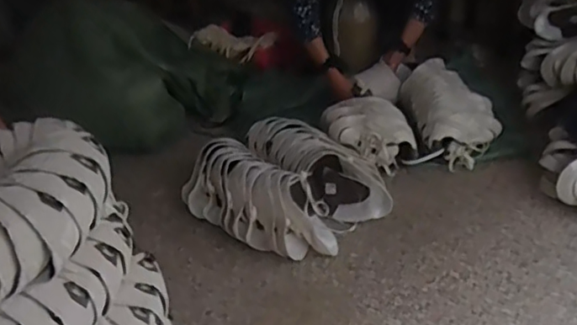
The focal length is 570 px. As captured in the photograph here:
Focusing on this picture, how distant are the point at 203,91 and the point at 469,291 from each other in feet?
3.613

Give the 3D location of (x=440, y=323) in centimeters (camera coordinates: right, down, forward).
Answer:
(29.1, 30.9, 109.6)

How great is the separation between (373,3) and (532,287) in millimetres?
1063

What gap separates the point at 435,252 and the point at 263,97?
3.226ft

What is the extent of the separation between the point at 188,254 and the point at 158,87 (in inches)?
22.99

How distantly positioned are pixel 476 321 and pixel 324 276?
1.043ft

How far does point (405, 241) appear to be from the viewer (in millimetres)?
1314

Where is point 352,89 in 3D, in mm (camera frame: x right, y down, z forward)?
(202, -228, 1796)

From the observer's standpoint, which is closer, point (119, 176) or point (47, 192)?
point (47, 192)

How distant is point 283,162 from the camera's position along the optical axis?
1474 mm

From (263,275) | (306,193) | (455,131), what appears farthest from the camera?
(455,131)

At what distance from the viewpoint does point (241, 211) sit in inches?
51.92

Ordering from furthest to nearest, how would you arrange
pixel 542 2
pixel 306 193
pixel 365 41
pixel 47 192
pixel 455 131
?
pixel 365 41 → pixel 542 2 → pixel 455 131 → pixel 306 193 → pixel 47 192

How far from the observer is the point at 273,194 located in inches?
51.45

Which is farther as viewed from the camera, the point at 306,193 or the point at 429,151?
the point at 429,151

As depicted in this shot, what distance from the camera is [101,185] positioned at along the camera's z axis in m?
0.821

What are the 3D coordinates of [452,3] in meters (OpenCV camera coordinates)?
(0.690, -0.669, 2.414)

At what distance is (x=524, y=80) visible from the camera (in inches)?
73.05

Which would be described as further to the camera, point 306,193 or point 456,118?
point 456,118

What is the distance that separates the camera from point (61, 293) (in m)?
0.766

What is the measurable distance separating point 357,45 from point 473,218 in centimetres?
89.8

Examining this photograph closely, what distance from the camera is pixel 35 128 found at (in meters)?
0.888

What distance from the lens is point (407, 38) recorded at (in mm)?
1887
